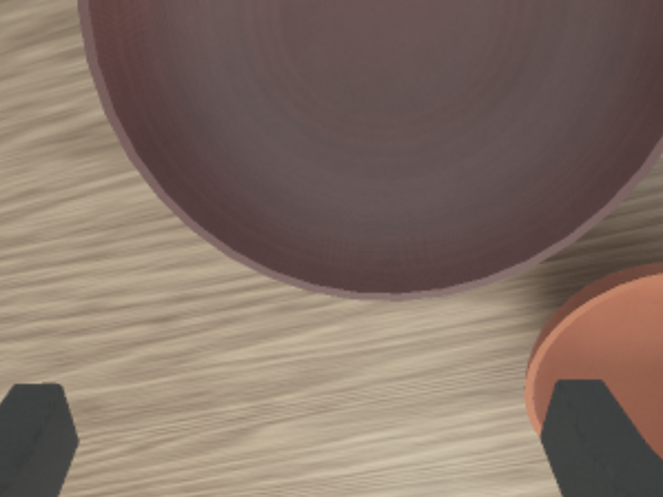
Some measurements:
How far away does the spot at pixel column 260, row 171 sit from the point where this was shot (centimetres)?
~21.0 centimetres.
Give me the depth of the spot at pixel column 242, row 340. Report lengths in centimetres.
~27.1 centimetres.
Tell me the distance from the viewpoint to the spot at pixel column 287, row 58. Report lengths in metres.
~0.206 metres.
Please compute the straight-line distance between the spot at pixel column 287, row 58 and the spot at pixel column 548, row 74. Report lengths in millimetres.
~83 millimetres.
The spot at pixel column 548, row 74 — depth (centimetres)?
~19.8 centimetres.
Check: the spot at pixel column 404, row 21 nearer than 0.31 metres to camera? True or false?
True.
